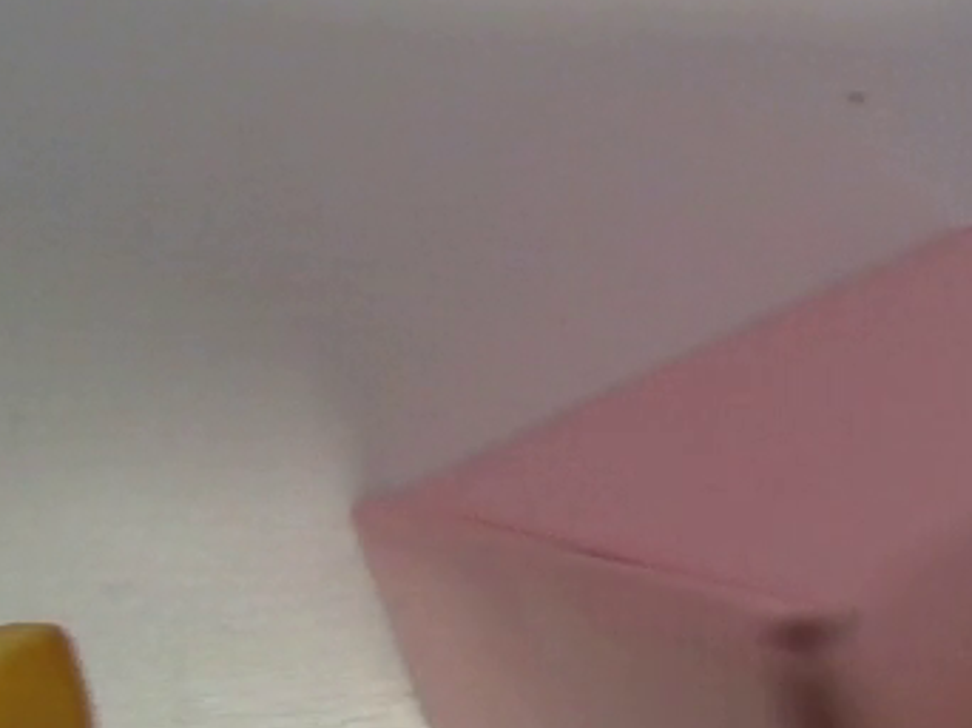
Please tell me how far I should go up or down in the gripper frame to center on the pink paper box @ (822,615). Give it in millimetres. In the gripper's own frame, the pink paper box @ (822,615)'s up/down displacement from the approach line is 9 mm up.
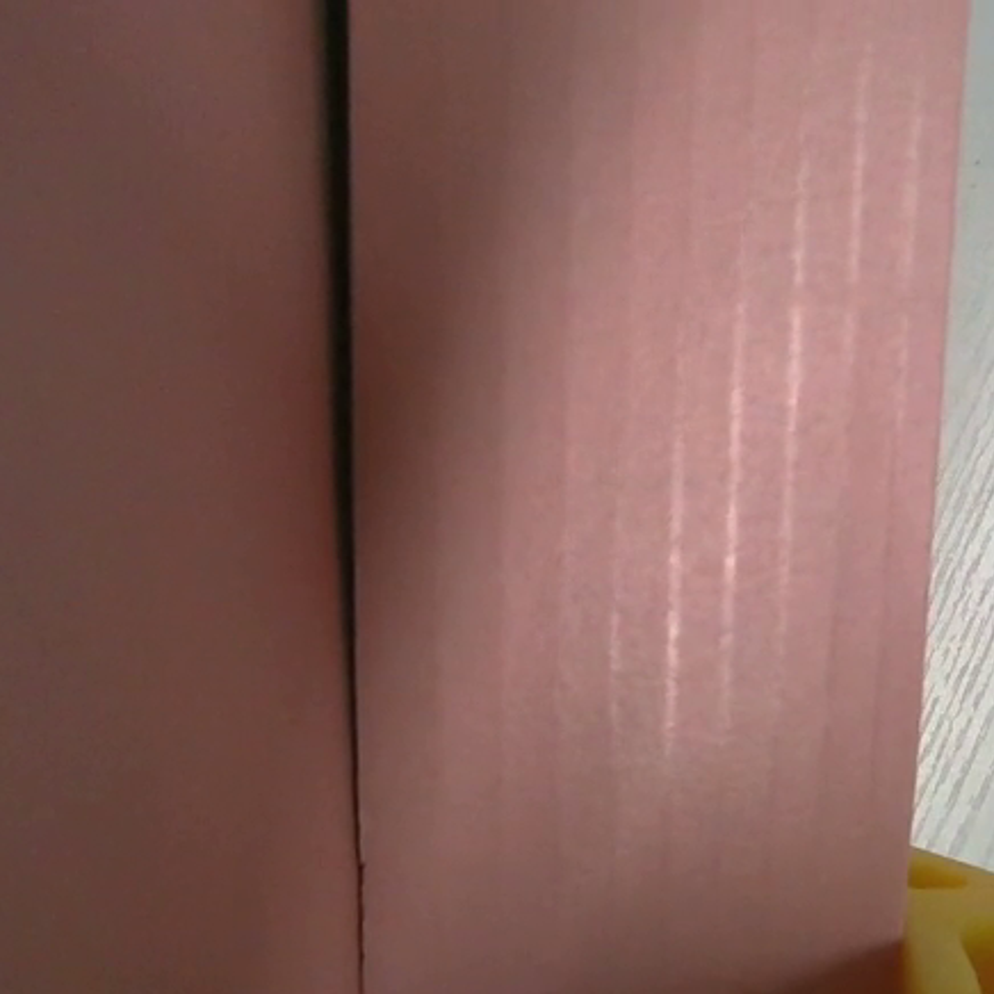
Please tell me how far I should go up or down in the gripper frame to center on the pink sheet @ (650,226). Give it in millimetres. In the gripper's own frame, the pink sheet @ (650,226)'s up/down displacement from the approach line is 65 mm up.
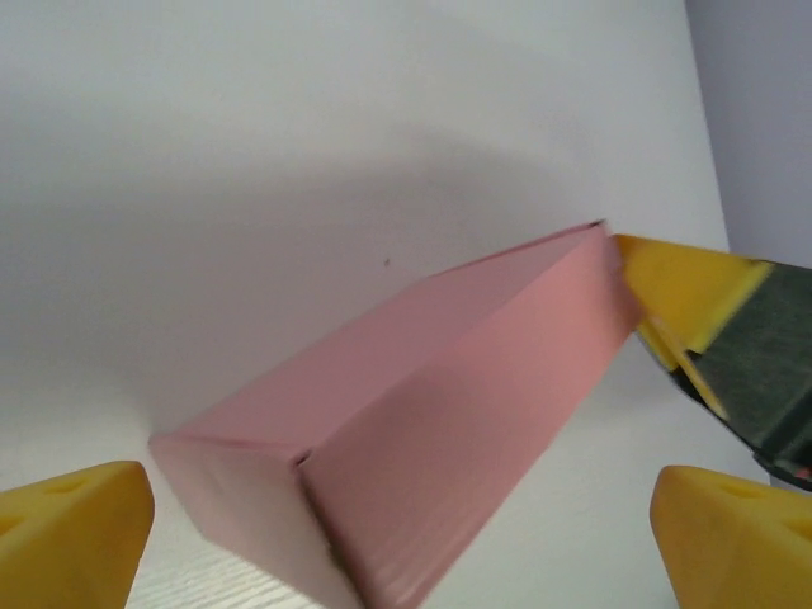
Please tell me how far I should go up or down in the gripper frame to center on the pink paper box @ (350,472). Give it in millimetres. In the gripper's own frame, the pink paper box @ (350,472)'s up/down displacement from the approach line is 3 mm up.
